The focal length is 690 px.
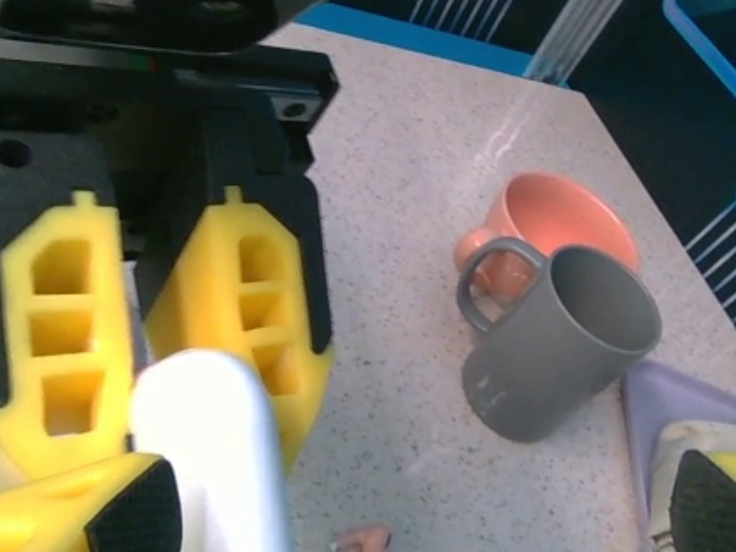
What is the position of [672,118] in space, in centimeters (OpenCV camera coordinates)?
(33.5, -17.4, 72.5)

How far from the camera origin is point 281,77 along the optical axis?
6.51 inches

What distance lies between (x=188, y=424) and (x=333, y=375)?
31.8cm

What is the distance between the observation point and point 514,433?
44.5 centimetres

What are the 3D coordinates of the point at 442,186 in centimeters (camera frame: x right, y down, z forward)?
(6.6, -7.9, 60.0)

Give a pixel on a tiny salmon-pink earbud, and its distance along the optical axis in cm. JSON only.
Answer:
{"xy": [367, 545], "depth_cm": 36.2}

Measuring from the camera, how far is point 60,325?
124 millimetres

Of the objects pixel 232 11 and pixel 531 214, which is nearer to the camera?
pixel 232 11

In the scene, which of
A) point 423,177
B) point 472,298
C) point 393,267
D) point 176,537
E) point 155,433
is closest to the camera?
point 176,537

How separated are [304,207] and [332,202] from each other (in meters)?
0.38

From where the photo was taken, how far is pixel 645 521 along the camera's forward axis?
17.25 inches

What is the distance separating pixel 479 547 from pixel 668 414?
0.702 ft

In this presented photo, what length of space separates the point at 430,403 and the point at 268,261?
31.4cm

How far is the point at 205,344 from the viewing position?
5.72 inches

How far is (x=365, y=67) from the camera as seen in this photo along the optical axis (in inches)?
26.74

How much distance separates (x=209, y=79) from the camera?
0.492 feet

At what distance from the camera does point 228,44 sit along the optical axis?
0.417ft

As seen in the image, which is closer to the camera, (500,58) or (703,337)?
(703,337)
